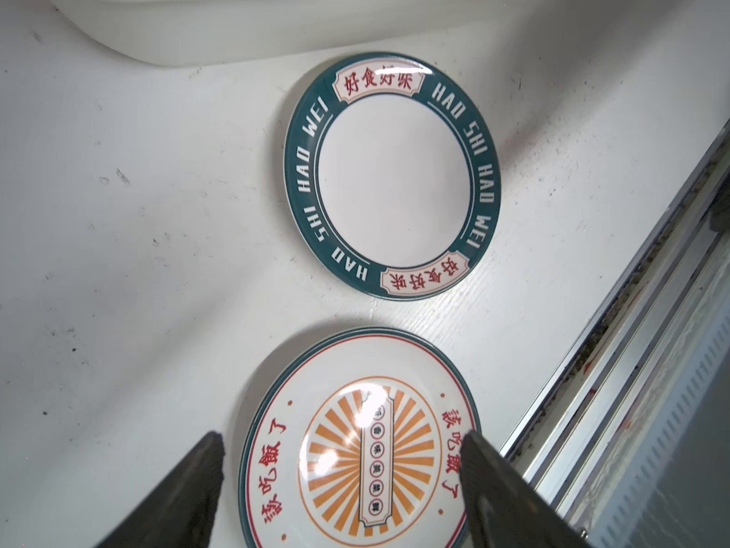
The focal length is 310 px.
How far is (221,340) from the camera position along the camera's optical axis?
205 millimetres

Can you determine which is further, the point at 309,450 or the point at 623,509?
the point at 623,509

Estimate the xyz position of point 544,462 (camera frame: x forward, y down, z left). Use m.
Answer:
(0.297, 0.157, -0.160)

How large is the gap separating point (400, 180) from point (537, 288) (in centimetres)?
16.2

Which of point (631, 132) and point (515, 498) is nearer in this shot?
point (515, 498)

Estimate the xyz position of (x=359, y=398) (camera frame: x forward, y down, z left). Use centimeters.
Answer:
(23.3, 8.6, 0.5)

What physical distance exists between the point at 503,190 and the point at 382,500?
26.1 cm

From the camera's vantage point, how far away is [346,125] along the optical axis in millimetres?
237

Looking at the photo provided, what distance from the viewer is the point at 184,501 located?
6.9 centimetres

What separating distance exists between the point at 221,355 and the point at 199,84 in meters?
0.178

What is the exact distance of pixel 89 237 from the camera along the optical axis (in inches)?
7.15

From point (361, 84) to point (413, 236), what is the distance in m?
0.118

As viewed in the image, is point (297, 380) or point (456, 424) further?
point (456, 424)

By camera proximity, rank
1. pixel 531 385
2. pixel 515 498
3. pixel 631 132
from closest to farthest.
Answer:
pixel 515 498, pixel 531 385, pixel 631 132

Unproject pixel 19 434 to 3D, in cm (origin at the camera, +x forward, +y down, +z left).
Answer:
(16.6, 8.7, 20.0)

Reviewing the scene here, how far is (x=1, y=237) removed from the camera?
167mm

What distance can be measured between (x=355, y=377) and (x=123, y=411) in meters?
0.151

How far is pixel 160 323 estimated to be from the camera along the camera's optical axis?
0.632 ft

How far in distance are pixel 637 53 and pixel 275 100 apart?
0.410 m

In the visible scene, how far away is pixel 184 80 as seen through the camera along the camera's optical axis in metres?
0.205

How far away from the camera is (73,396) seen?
6.90 inches

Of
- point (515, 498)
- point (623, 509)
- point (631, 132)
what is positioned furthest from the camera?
point (631, 132)

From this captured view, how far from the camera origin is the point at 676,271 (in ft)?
1.213
